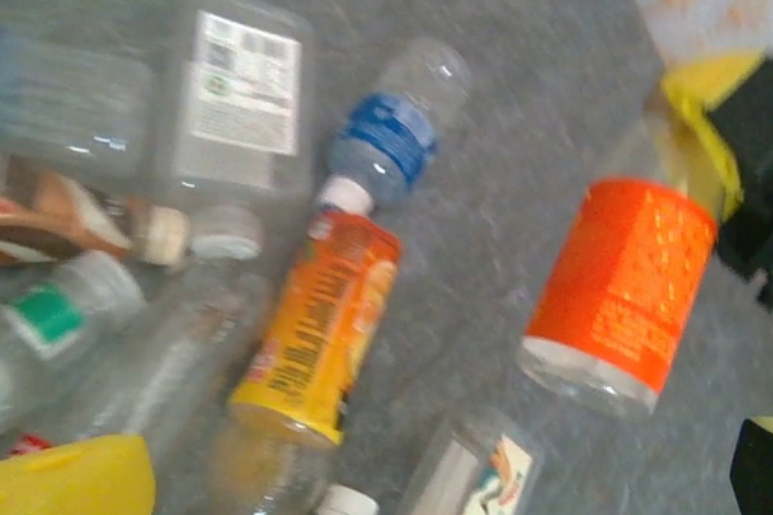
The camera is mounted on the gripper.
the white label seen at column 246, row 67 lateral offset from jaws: Left by 11.9 centimeters
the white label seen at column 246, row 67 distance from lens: 36.1 centimeters
